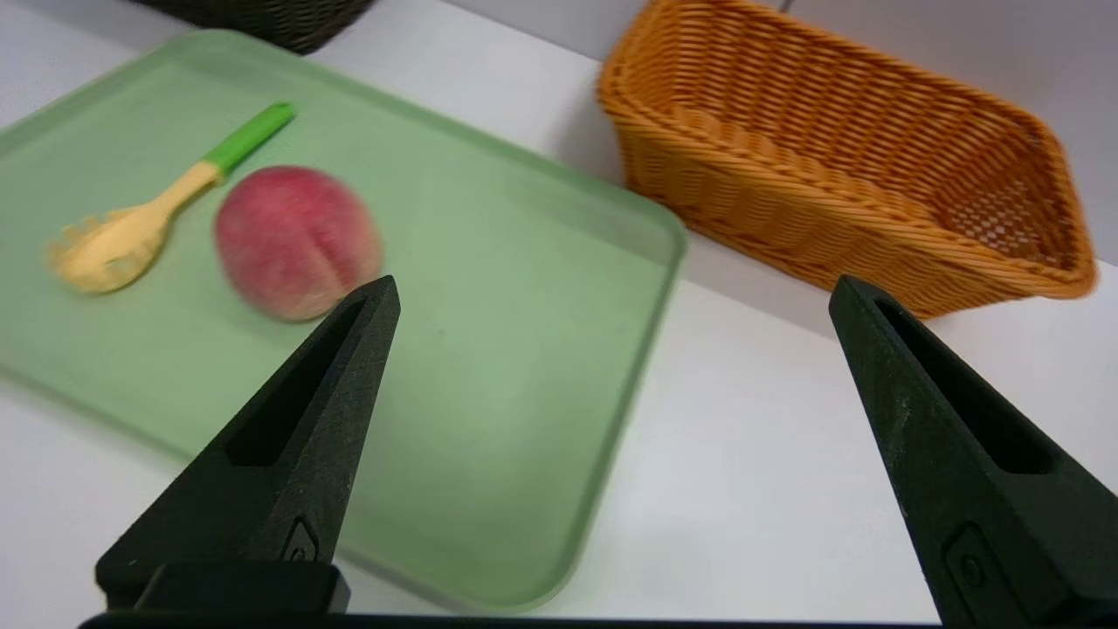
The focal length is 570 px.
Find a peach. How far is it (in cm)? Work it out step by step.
Location: (297, 239)
Opposite edges: (231, 282), (355, 196)
Apparent size = √((355 - 231)² + (282 - 196)²) = 151 px
True size ≈ 6.8 cm
Distance from the camera = focal length × true size / apparent size = 570 × 6.8 / 151 = 25.7 cm
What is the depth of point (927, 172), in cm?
43.3
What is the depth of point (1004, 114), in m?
0.398
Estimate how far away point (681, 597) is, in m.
0.250
